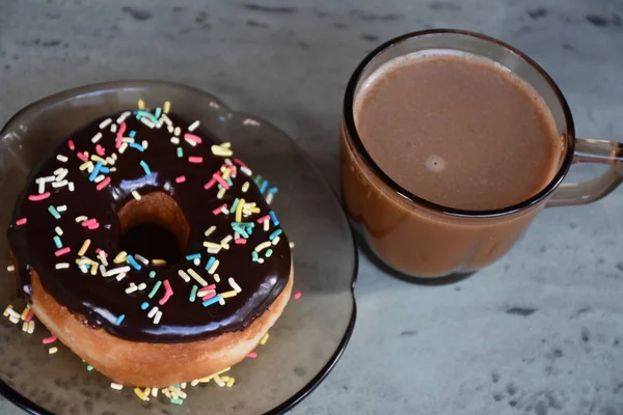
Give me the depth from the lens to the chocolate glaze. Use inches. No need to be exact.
14
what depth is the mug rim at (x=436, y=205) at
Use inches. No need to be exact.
14
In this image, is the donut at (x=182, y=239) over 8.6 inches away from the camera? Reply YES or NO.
YES.
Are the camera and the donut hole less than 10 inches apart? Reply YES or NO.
NO.
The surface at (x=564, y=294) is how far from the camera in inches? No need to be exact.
17
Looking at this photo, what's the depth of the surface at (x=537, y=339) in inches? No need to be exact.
16
